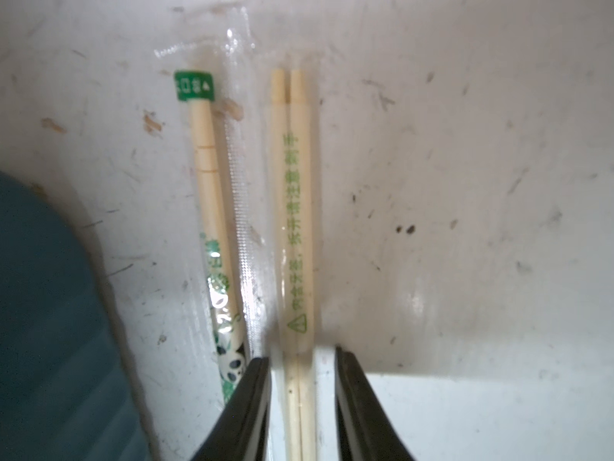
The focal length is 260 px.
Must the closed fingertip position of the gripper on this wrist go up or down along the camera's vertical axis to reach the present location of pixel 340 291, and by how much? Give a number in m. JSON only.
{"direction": "up", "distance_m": 0.031}

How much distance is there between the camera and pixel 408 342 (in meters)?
0.091

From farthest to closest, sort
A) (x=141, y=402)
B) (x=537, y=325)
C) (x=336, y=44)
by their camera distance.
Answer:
(x=141, y=402)
(x=537, y=325)
(x=336, y=44)

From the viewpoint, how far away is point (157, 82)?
0.227 ft

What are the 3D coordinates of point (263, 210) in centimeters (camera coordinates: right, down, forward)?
(-1.3, -0.6, 7.9)

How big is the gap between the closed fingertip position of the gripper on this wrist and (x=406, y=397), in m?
0.041

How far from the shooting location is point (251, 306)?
9.0 cm

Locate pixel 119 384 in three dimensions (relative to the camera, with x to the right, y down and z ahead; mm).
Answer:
(-71, 54, 95)

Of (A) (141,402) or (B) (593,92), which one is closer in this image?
(B) (593,92)

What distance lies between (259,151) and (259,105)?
11 mm

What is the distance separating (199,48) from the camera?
0.218 feet

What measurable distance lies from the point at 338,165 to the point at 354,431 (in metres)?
0.069

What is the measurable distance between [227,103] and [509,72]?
7.2cm

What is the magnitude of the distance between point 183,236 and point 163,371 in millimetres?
57

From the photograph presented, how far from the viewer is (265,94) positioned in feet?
0.227

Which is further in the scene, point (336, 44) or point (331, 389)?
point (331, 389)

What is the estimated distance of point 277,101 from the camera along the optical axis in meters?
0.070

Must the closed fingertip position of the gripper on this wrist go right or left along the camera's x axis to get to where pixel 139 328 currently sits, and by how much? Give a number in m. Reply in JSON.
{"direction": "left", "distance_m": 0.061}

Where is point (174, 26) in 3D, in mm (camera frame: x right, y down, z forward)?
(-35, -50, 65)

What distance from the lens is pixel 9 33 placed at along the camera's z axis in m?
0.067

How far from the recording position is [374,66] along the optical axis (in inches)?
2.62

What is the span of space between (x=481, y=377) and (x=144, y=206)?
12.8cm

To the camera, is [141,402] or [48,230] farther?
[141,402]

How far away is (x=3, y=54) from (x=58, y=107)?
0.71 inches

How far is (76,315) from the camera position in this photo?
0.079 m

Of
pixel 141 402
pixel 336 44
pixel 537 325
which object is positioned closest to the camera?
pixel 336 44

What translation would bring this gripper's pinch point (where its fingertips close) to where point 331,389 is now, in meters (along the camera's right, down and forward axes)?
(0.013, 0.007, 0.004)
